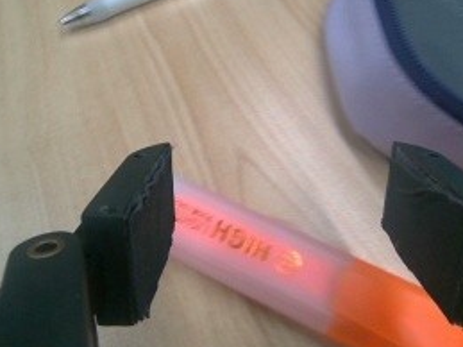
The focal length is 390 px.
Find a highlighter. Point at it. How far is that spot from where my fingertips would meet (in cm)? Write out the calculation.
Where the fingertips would meet: at (278, 170), depth ≈ 11.2 cm
Highlighter: at (358, 304), depth ≈ 10.5 cm
Ahead = object depth - fingertip depth = 10.5 - 11.2 = -0.7 cm
Right of the fingertips ≈ 2.1 cm
Down from the fingertips ≈ 3.6 cm
Distance = sqrt(ahead^2 + right^2 + down^2) = sqrt((-0.7)^2 + 2.1^2 + 3.6^2) = 4.2 cm
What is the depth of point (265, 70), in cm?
17.1
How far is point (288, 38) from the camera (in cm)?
18.1
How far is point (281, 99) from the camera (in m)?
0.162
